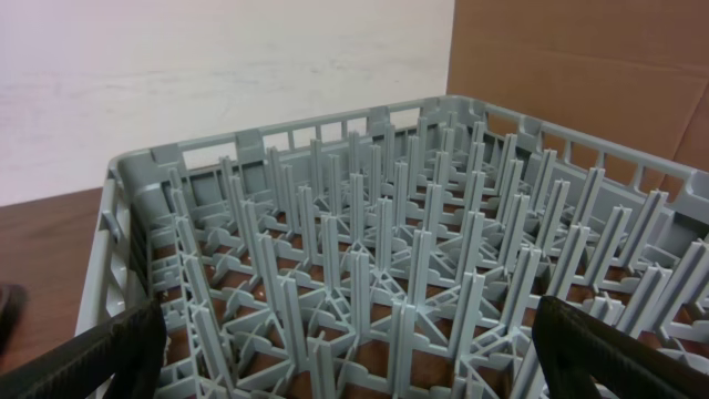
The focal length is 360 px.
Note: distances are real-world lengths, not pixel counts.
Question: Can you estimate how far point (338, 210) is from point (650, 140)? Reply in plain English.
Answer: The straight-line distance between point (650, 140) and point (338, 210) is 0.354 metres.

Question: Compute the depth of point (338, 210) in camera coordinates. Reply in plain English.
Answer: Looking through the camera, point (338, 210) is about 0.428 metres away.

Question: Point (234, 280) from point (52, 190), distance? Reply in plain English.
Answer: The segment joining point (234, 280) and point (52, 190) has a length of 0.362 metres.

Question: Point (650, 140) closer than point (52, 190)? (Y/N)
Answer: Y.

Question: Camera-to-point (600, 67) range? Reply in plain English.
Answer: Point (600, 67) appears at a camera distance of 0.427 metres.

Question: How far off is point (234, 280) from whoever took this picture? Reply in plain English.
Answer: The distance between the lens and point (234, 280) is 0.344 metres.

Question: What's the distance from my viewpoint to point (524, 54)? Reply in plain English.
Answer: Point (524, 54) has a depth from the camera of 0.528 metres.

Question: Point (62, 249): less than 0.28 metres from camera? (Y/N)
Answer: N.

